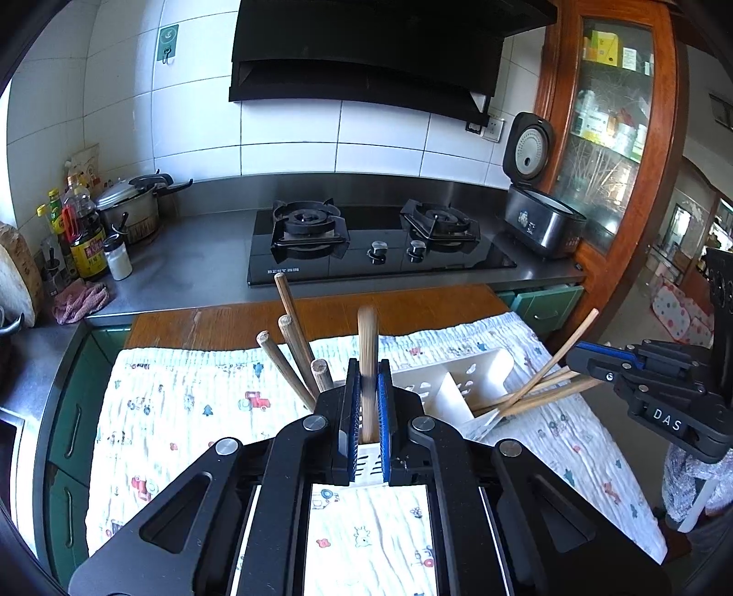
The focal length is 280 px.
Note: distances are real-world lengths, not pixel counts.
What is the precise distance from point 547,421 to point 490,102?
1.119 metres

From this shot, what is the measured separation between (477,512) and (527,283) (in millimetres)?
823

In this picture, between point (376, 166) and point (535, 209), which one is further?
point (376, 166)

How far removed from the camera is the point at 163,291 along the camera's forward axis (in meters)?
0.499

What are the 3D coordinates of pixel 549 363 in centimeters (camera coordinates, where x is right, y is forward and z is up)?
(16.3, 21.5, -6.1)

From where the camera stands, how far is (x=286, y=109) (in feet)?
2.396

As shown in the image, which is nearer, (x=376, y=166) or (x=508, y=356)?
(x=508, y=356)

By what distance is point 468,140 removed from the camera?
3.139ft

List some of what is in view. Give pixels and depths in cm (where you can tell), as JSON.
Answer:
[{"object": "cloth", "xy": [193, 404], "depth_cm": 31.3}, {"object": "wall tiles", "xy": [293, 133], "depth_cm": 79.1}, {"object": "chopsticks", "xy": [556, 393], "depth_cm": 20.8}, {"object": "handles", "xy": [300, 353]}]

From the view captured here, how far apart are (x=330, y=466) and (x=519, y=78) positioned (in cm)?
137.4

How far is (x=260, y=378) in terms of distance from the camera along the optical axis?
0.368m

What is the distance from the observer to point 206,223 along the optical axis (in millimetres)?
770

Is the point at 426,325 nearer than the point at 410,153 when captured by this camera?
Yes

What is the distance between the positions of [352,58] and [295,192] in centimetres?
49.2

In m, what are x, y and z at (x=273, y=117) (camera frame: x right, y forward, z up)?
(-0.306, 0.736, 0.572)

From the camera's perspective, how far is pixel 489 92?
2.493ft

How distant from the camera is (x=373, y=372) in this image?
0.366 ft

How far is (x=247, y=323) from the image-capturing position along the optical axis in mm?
455
